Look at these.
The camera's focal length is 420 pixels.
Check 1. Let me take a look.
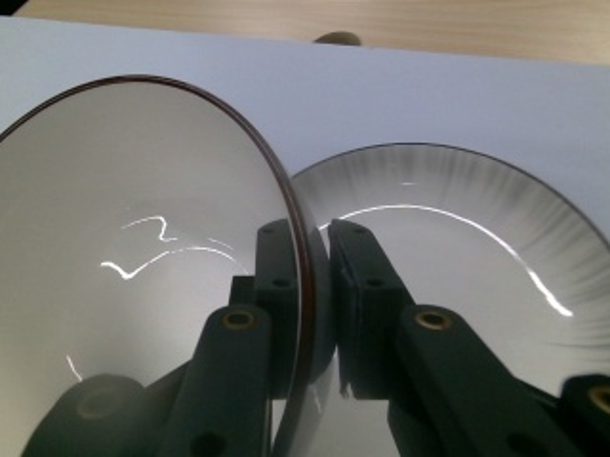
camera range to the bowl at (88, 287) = 0.150 metres
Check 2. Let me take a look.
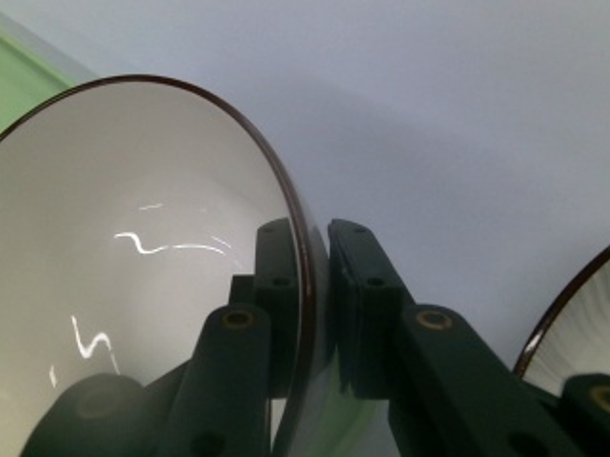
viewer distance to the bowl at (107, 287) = 0.129 metres
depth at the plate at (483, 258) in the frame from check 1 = 0.215 metres
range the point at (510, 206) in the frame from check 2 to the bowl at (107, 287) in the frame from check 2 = 0.133 metres
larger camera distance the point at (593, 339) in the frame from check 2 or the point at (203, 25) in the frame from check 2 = the point at (203, 25) in the frame from check 2
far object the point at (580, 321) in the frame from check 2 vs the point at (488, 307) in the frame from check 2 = the point at (488, 307) in the frame from check 2
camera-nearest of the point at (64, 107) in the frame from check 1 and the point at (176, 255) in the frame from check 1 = the point at (64, 107) in the frame from check 1
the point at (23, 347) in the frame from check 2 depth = 0.125 metres
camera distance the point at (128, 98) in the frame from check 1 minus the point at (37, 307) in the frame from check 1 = -0.035 metres
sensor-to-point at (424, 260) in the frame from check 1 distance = 0.223 metres
